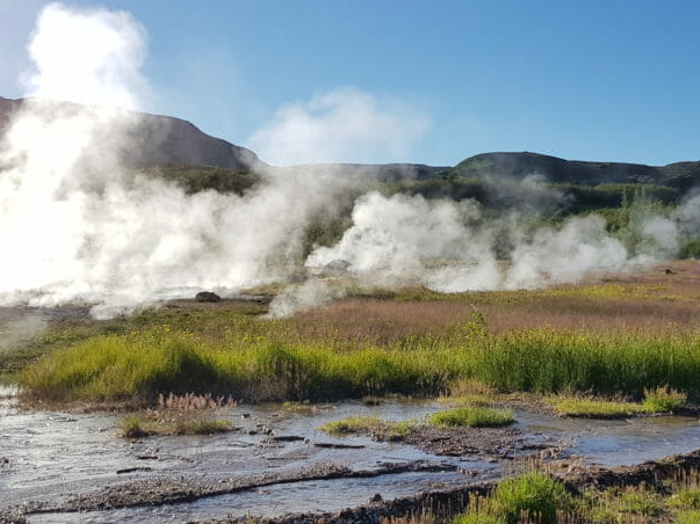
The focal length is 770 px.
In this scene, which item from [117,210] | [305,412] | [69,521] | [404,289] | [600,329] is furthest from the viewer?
[117,210]

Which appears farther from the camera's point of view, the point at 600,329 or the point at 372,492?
the point at 600,329

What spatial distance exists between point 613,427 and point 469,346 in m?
6.44

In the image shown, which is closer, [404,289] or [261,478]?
[261,478]

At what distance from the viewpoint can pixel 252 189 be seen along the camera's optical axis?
76.0 metres

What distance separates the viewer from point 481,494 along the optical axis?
9919 millimetres

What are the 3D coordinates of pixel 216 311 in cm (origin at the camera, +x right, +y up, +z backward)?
(-556, -207, -3217)

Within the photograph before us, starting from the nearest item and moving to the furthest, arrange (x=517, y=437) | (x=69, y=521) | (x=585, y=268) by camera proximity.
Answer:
(x=69, y=521) < (x=517, y=437) < (x=585, y=268)

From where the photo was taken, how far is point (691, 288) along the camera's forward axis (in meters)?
46.7

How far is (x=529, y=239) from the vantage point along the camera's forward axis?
71822mm

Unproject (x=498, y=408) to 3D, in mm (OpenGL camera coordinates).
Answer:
(3177, -3137, -16255)

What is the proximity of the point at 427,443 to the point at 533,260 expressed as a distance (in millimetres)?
52369

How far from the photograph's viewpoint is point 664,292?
147 feet

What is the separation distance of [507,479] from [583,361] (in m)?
9.18

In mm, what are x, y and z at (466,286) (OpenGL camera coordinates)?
(7331, -1583, -48292)

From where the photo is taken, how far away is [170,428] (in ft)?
46.6

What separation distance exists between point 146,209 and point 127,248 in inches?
301

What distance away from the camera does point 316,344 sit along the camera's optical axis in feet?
72.0

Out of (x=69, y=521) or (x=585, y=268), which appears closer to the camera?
(x=69, y=521)

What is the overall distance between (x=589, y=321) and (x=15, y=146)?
1491 inches

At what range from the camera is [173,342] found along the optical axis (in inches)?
752

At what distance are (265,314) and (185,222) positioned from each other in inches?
1050

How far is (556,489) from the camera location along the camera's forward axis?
32.2 feet
